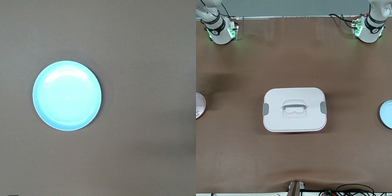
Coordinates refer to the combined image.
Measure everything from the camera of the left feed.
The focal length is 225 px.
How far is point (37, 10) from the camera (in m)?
0.582
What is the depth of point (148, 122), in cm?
61.0
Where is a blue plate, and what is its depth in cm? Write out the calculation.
Location: (67, 96)
Endpoints: (32, 96), (101, 96)
Apparent span = 101 − 32 = 69 px
True span ≈ 18.5 cm
Distance = focal length × true span ÷ apparent span = 225 × 18.5 ÷ 69 = 60.3 cm
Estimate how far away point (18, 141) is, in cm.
64.5
